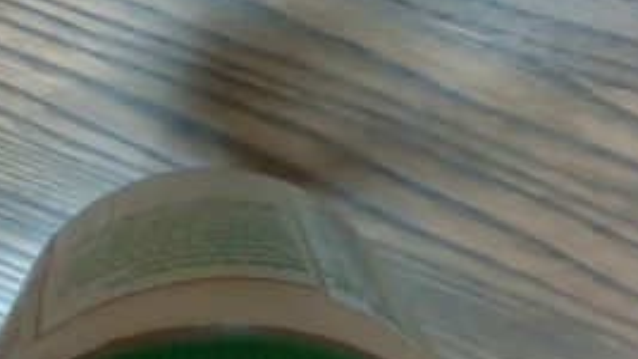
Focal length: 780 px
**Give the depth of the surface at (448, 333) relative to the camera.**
About 7.8 inches.

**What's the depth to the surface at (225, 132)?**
About 7.1 inches.

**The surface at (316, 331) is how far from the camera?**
About 3.3 inches.

